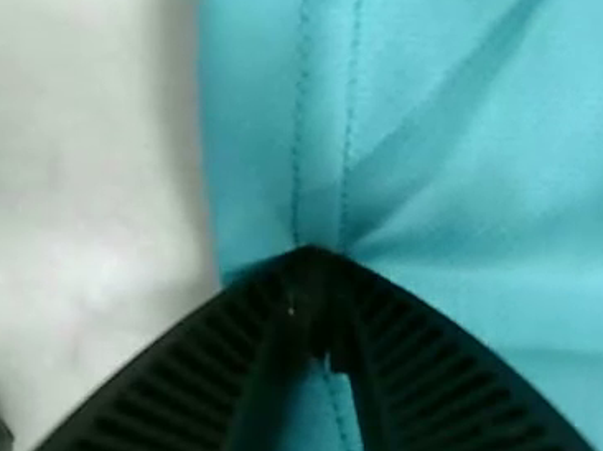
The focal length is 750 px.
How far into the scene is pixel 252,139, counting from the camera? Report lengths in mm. 125 mm.
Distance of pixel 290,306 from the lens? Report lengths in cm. Estimated at 11.9 cm.
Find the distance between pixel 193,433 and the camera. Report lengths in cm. Around 9.2 cm.
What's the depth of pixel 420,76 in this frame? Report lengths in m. It's 0.121 m away.
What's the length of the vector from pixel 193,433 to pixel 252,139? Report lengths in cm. Looks like 5.1 cm.
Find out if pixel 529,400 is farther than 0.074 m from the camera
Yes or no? yes
